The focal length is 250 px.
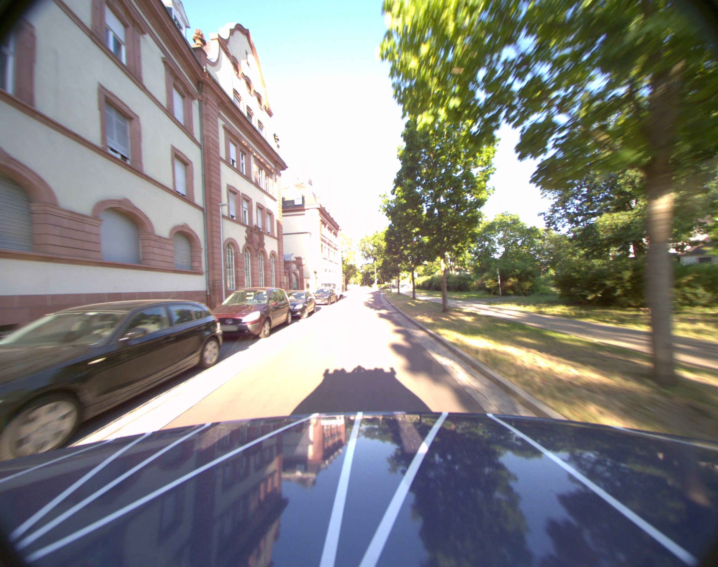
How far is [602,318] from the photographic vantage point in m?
8.22

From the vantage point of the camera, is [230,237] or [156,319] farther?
[230,237]

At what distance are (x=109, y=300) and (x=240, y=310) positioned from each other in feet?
18.8

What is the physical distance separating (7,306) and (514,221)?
273 ft

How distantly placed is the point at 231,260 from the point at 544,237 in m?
82.2

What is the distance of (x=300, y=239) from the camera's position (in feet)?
141

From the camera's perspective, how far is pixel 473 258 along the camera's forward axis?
72989 mm

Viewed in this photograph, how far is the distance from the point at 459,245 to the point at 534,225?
250ft

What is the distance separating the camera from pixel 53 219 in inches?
300

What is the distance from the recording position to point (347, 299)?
29.6 metres

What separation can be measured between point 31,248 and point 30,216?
0.92 metres

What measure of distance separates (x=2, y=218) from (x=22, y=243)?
0.74 metres

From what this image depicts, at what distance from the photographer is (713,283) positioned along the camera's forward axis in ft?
23.5

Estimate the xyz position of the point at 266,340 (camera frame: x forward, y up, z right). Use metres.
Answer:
(7.97, -1.72, -2.97)

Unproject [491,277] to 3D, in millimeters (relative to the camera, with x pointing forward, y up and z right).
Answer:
(18099, 626, 9410)

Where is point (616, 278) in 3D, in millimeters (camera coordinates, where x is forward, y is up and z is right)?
(8179, 265, 8315)

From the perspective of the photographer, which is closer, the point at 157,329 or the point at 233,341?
the point at 157,329

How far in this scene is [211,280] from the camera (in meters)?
16.3

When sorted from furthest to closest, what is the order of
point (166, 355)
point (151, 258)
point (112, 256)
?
point (151, 258) > point (112, 256) > point (166, 355)

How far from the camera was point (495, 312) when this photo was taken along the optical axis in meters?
11.6

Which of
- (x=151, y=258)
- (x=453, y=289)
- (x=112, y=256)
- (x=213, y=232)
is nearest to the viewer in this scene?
(x=112, y=256)

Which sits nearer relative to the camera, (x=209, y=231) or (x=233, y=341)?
(x=233, y=341)

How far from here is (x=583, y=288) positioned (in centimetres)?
950
